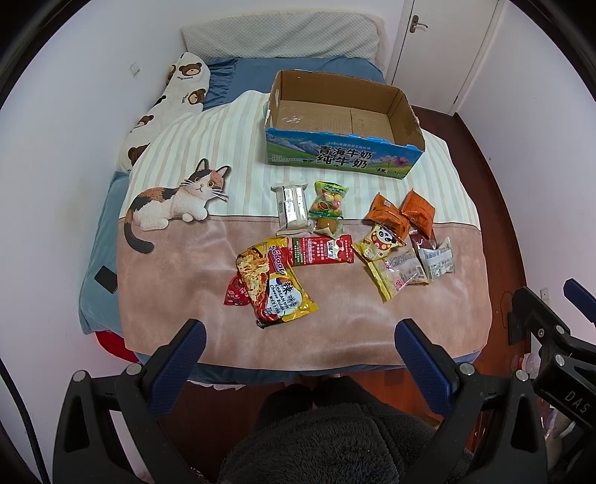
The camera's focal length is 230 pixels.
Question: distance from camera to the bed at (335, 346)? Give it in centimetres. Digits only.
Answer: 35.9

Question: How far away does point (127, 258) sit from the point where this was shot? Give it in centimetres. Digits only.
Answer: 39.0

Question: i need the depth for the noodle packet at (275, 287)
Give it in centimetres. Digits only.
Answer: 39.4

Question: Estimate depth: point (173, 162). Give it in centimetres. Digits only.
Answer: 44.8

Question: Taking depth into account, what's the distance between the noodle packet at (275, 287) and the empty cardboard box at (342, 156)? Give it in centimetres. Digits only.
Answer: 27.4

